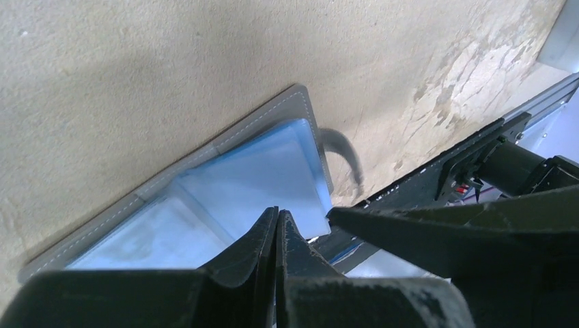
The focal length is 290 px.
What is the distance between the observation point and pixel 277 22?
0.134 m

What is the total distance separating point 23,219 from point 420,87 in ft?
0.843

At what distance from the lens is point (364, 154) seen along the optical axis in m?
0.245

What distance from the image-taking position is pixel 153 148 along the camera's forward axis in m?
0.134

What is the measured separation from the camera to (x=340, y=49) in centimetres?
16.5

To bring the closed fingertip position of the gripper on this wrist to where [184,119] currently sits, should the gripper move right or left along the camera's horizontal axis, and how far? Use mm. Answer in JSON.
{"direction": "left", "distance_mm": 42}

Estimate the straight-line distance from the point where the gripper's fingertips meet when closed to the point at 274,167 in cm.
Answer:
3.0

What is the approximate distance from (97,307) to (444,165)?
0.391m

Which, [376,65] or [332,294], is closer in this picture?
[332,294]

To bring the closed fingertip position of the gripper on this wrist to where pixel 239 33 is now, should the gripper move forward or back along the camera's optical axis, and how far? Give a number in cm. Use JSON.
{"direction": "back", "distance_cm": 2.1}

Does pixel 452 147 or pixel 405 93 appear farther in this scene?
pixel 452 147

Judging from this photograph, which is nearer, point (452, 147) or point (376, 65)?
point (376, 65)

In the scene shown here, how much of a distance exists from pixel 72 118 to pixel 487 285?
0.619 ft

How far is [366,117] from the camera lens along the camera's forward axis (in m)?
0.216

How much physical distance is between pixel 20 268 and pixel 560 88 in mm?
685

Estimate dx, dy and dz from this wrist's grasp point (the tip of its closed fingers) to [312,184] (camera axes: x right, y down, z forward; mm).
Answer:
(20, -13, 39)

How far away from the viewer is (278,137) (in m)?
0.153

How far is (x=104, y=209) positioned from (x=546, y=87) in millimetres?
589

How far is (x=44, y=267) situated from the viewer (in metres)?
0.135

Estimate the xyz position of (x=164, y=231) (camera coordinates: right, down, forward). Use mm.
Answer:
(-70, 35, 157)

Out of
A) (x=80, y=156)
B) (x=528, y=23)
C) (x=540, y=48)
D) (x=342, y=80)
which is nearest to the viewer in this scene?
(x=80, y=156)

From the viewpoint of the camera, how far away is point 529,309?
114mm

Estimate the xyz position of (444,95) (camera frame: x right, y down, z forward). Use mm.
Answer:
(139, -66, 269)

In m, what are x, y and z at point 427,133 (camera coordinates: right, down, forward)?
(0.134, -0.033, 0.293)

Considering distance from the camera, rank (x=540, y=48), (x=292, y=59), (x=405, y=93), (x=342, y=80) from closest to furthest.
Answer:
(x=292, y=59) → (x=342, y=80) → (x=405, y=93) → (x=540, y=48)

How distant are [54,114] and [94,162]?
0.081 feet

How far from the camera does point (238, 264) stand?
0.261 feet
